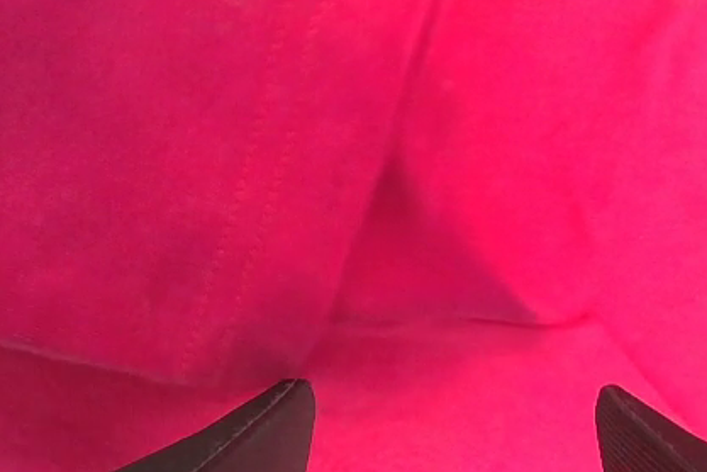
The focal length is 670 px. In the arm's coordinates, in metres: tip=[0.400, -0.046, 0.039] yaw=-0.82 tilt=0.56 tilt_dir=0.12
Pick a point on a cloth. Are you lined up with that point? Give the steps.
Cloth: pixel (465, 165)
Where the gripper would land: (423, 360)
Gap right in the picture ≈ 0.010 m
Gap up in the picture ≈ 0.048 m
Picture right, in the arm's axes = (cos(yaw), sin(yaw)) = (cos(-0.82), sin(-0.82)) = (0.682, -0.731)
Picture up, in the arm's axes = (-sin(yaw), cos(yaw)) = (0.731, 0.682)
Move = gap right × picture right + gap up × picture up = 0.010 × (0.682, -0.731) + 0.048 × (0.731, 0.682) = (0.042, 0.025) m
Target = tip + move = (0.400, -0.046) + (0.042, 0.025) = (0.442, -0.021) m
Distance to move = √(0.042² + 0.025²) = 0.049 m
Lined up (within 0.02 m)? 0.049 ≥ 0.02, so no
